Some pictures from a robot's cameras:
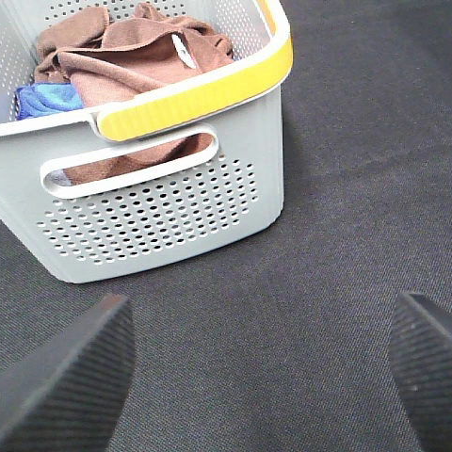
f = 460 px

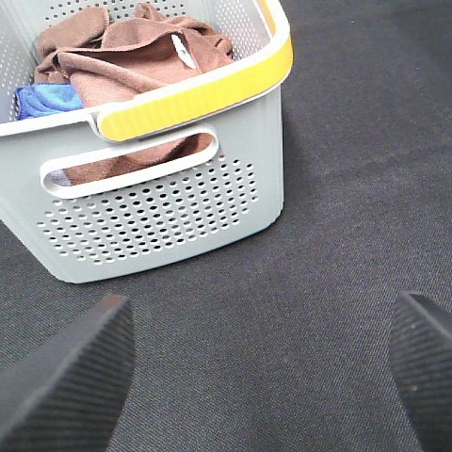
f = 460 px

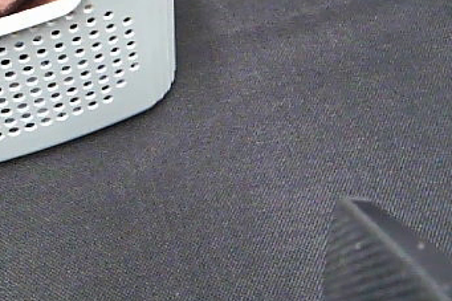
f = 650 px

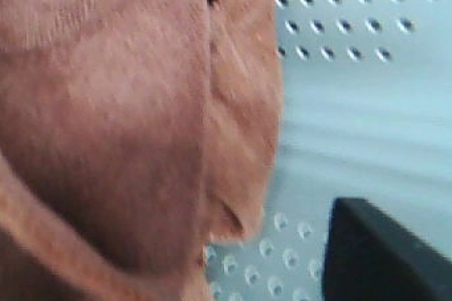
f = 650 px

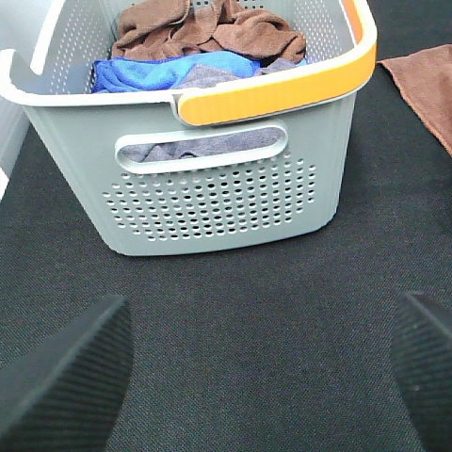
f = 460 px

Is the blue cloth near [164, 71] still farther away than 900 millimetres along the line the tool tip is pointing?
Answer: no
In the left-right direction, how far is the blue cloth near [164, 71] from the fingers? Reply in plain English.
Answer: I need to move sideways to line up with the blue cloth near [164, 71], and the move is 97 millimetres to the left.
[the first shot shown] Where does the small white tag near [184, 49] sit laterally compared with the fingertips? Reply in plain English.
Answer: The off-center distance of the small white tag near [184, 49] from the gripper centerline is 77 millimetres to the left.
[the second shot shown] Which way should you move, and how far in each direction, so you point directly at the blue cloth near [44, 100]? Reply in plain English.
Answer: Depth aside, aligning with the blue cloth near [44, 100] needs a move of 217 millimetres to the left and 2 millimetres up.
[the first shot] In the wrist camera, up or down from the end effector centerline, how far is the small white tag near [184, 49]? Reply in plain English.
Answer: In the eye-in-hand camera, the up/down gap between the gripper's aim and the small white tag near [184, 49] is 50 millimetres up.
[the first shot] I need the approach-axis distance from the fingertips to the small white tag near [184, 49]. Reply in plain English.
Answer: Measured along the approach axis, the fingertips are short of the small white tag near [184, 49] by 440 millimetres.
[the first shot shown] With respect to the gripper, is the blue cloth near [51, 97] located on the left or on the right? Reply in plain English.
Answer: The blue cloth near [51, 97] is positioned to the gripper's left.
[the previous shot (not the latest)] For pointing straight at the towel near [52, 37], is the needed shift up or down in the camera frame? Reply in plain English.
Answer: For the jaws to point directly at the towel near [52, 37], the camera frame direction is up.
